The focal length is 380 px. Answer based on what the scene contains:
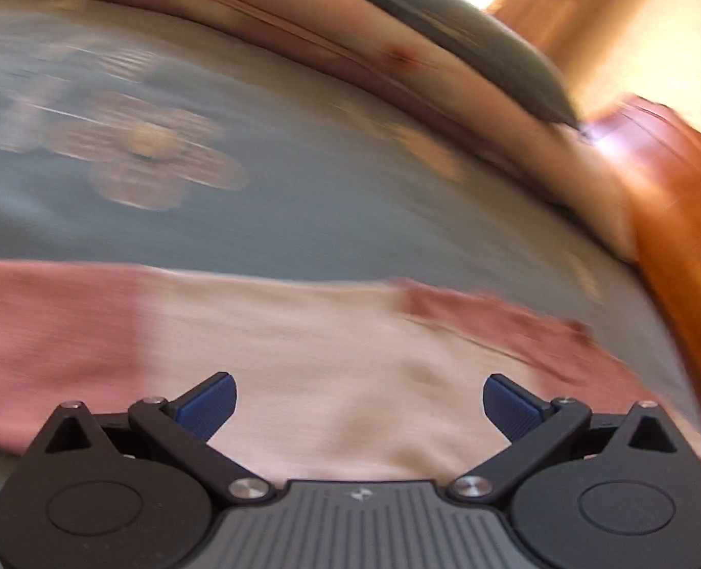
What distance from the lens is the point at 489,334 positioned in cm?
34.1

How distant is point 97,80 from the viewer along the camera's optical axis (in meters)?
0.300

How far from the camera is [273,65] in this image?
552 millimetres

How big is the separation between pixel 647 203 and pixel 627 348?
0.836 meters

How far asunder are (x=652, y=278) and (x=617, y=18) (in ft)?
5.674

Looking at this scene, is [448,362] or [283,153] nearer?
[448,362]

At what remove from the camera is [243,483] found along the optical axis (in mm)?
61

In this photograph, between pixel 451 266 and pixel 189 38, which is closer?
pixel 451 266

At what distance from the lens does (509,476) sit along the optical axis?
6.0cm

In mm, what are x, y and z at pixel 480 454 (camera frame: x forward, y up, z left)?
(235, -119, -90)

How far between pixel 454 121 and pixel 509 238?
32.0 cm

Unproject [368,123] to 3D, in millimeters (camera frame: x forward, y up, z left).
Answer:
(558, 253, -27)

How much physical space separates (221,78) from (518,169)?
68.0 centimetres

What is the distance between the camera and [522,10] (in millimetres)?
1624

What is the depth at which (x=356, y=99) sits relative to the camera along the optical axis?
24.20 inches

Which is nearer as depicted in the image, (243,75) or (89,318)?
(89,318)

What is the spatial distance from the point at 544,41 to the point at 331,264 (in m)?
2.301

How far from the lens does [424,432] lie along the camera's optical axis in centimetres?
21.7

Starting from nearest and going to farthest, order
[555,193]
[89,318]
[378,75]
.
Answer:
[89,318], [378,75], [555,193]

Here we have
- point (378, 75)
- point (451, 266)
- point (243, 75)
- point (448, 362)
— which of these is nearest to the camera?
point (448, 362)

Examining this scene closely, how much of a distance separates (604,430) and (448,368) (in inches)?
7.98

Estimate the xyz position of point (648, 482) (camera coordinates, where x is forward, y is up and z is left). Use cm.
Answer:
(4.5, -3.5, -5.2)

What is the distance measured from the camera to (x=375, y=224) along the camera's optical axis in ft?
1.203
